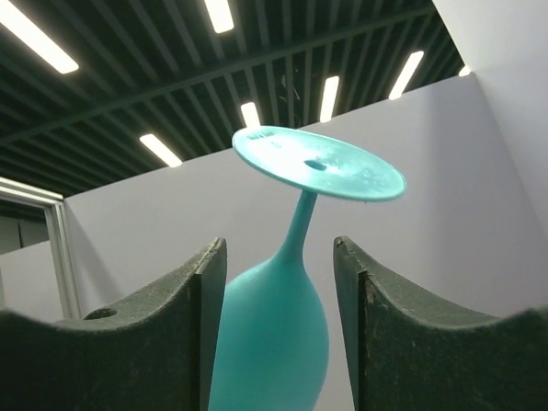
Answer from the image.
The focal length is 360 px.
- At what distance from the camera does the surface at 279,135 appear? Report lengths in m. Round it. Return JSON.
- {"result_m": 0.16}
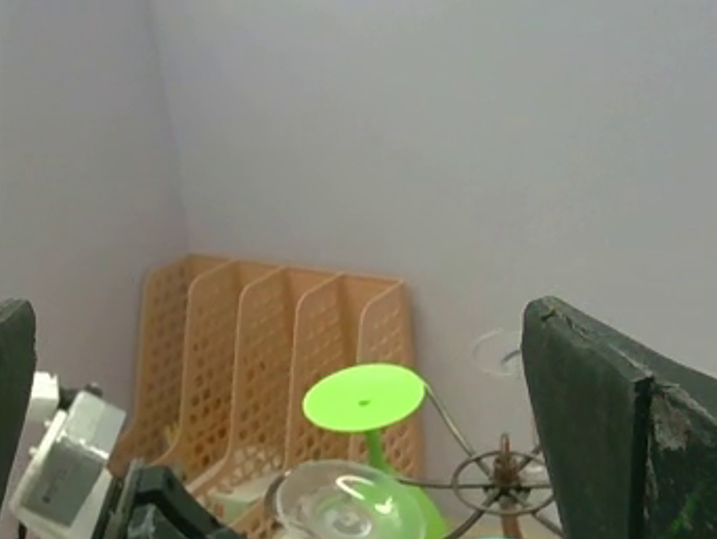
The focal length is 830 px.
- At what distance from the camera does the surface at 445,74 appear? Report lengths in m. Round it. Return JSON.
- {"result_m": 0.80}
